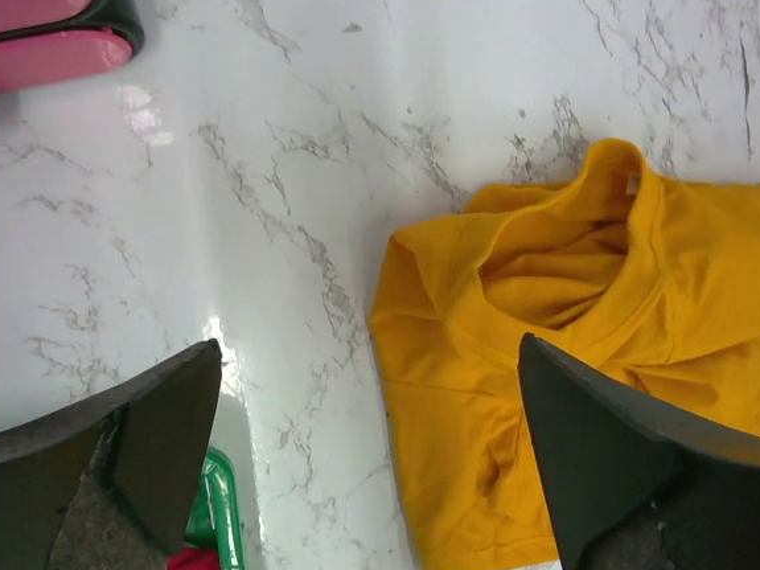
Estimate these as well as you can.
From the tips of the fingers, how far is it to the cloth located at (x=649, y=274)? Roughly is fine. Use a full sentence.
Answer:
The gap between the jaw tips and the cloth located at (x=649, y=274) is about 0.22 m.
